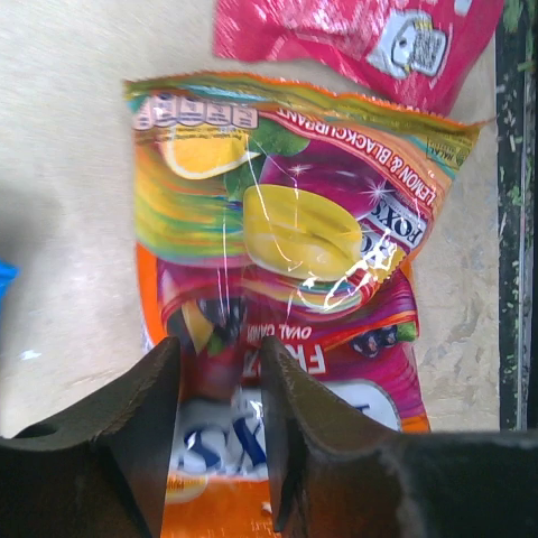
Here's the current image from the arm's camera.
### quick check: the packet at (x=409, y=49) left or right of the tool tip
Going by the photo, right.

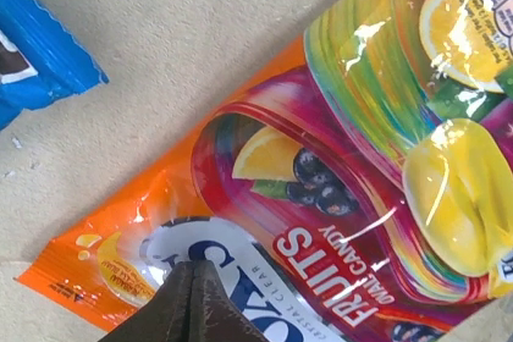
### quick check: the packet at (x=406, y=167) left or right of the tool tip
Going by the photo, right.

